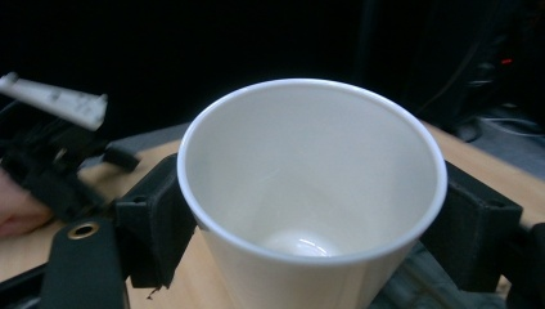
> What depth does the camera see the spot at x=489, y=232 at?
6.6 cm
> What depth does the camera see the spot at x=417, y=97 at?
132.7 cm
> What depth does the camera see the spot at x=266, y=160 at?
12.1 cm
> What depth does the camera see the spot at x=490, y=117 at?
164.6 cm
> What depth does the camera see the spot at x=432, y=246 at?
8.3 cm
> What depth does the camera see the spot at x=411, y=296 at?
21.7 cm
